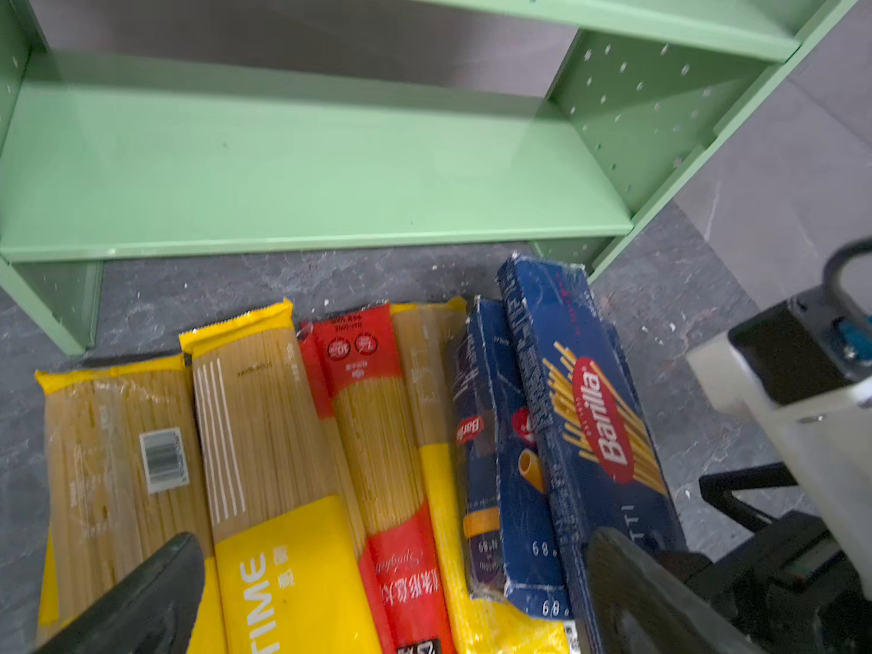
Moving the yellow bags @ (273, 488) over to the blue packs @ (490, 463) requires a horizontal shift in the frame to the right.
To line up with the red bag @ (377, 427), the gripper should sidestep left.
